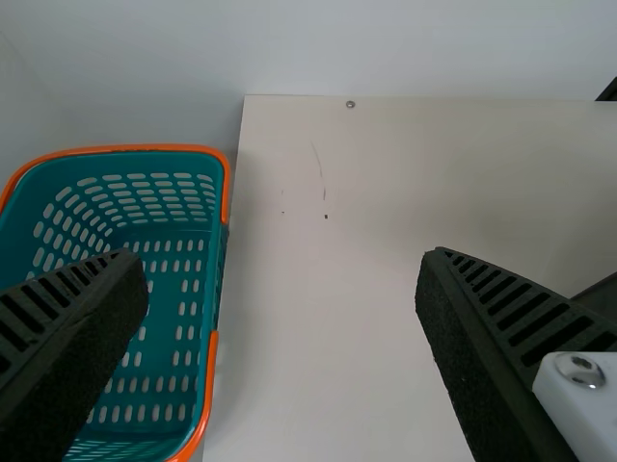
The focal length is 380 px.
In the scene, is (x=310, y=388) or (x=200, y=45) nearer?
(x=310, y=388)

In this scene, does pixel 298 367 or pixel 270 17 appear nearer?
pixel 298 367

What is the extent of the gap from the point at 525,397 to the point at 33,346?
93 mm

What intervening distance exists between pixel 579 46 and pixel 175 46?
56.9cm

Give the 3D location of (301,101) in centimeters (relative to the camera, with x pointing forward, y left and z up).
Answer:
(59.5, 1.2, 19.6)

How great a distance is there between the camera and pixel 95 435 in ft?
1.474

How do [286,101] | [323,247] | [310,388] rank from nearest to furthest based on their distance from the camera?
[310,388], [323,247], [286,101]

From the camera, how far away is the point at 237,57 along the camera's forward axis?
542 mm

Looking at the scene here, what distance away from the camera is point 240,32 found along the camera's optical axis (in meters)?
0.507

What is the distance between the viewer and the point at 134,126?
662 millimetres

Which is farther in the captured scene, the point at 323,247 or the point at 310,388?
the point at 323,247

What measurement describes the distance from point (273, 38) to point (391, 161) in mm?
237

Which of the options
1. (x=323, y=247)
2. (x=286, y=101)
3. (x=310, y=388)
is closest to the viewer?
(x=310, y=388)

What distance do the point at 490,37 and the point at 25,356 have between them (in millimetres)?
607

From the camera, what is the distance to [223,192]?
44.1 cm

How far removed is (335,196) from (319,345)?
0.198 m

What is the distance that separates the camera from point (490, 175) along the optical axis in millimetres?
534

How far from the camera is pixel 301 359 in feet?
1.360

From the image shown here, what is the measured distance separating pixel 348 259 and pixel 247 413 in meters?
0.208

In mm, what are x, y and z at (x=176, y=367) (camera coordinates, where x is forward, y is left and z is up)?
(502, 177, -191)

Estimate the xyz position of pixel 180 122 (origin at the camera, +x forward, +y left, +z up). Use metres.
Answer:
(0.656, 0.224, 0.179)

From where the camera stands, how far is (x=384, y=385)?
1.322ft

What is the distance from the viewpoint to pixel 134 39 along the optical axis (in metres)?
0.516
